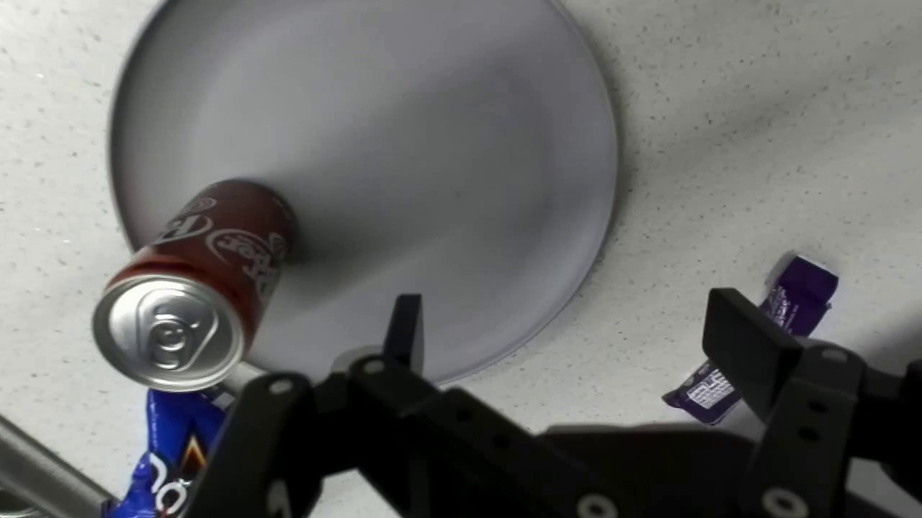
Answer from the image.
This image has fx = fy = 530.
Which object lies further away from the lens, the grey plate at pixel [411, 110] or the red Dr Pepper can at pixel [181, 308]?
the grey plate

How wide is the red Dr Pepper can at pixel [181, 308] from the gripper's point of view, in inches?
2 in

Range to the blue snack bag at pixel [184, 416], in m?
0.30 m

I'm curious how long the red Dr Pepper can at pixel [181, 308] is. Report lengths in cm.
11 cm

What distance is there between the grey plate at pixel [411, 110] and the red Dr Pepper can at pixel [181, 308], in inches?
6 in

